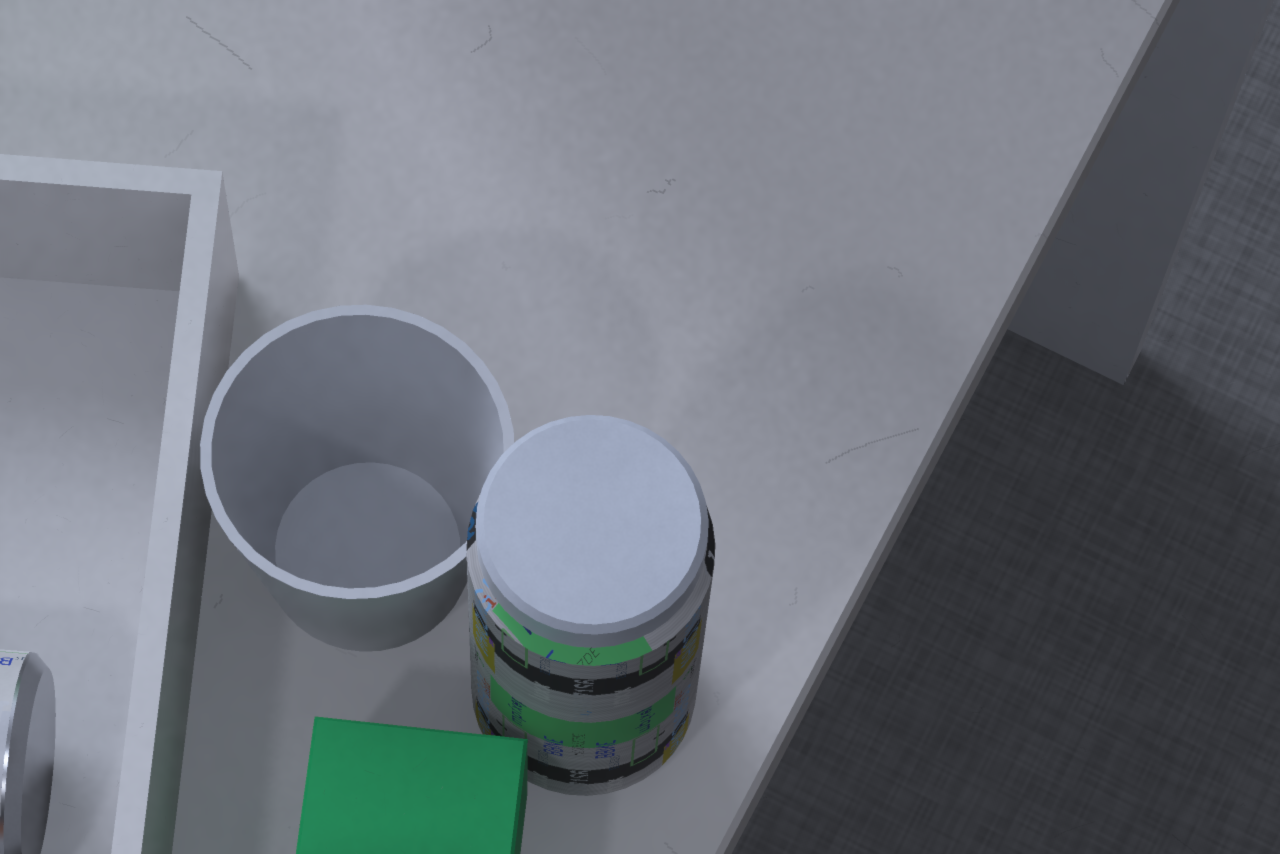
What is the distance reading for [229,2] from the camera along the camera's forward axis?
1258 mm

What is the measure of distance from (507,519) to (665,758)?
14.7 cm

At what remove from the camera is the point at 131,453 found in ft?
3.94

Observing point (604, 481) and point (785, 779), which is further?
point (785, 779)

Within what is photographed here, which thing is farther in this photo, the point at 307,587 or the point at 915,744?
the point at 915,744

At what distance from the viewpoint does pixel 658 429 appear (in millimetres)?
1212

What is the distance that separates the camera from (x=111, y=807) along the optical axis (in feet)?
3.82

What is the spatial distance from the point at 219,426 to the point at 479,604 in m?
0.11

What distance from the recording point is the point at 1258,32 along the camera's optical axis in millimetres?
1635

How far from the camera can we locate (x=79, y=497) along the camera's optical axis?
1.20 meters

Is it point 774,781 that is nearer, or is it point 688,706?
point 688,706

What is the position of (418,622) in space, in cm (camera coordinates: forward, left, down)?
(115.8, 6.2, 5.5)

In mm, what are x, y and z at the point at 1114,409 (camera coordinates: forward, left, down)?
(1969, -227, -8)

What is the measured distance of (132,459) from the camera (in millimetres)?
1201

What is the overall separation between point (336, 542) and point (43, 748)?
0.11 m

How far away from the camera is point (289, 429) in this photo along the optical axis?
1.17 m

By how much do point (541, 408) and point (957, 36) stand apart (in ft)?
0.58
